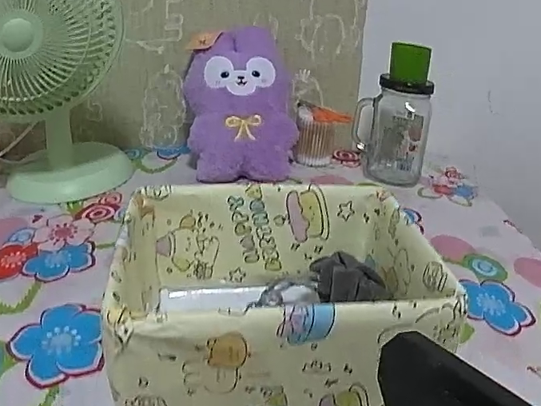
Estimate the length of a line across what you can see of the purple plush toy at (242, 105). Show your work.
True size ≈ 12.4 cm
Edges: (192, 110), (289, 101)
Apparent size = √((289 − 192)² + (110 − 101)²) = 97 px
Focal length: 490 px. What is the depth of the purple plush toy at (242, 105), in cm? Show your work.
Distance = focal length × true size ÷ apparent size = 490 × 12.4 ÷ 97 = 62.6 cm
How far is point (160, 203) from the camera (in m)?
0.352
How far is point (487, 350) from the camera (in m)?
0.364
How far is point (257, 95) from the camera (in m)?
0.583
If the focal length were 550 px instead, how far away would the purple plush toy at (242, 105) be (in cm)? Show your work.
Distance = focal length × true size ÷ apparent size = 550 × 12.4 ÷ 97 = 70.3 cm
